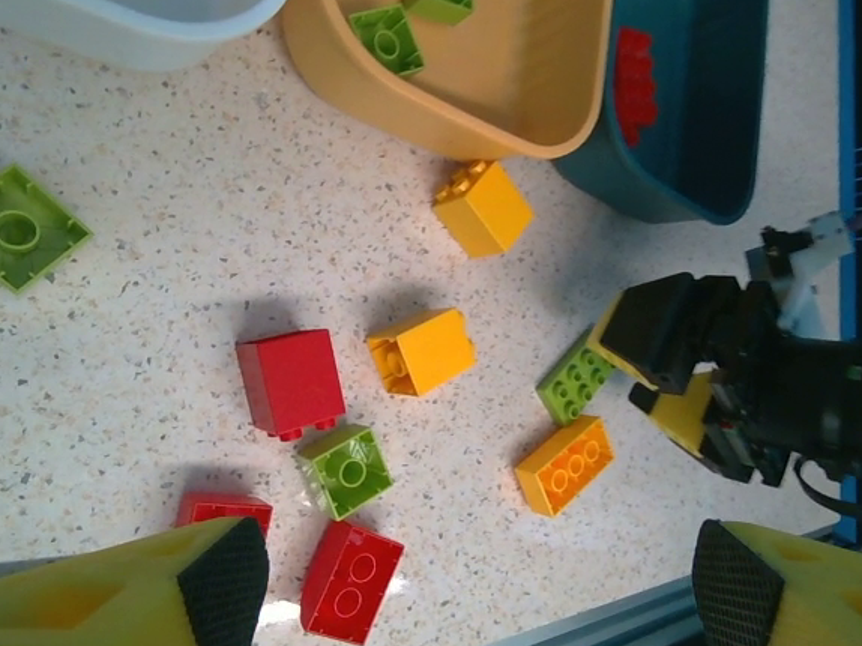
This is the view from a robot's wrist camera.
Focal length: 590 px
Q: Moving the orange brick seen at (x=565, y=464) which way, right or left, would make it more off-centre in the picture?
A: Right.
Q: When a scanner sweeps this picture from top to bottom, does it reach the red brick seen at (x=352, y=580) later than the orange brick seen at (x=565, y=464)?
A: Yes.
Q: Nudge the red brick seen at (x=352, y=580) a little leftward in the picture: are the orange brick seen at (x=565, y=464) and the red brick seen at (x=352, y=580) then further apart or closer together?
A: Further apart.
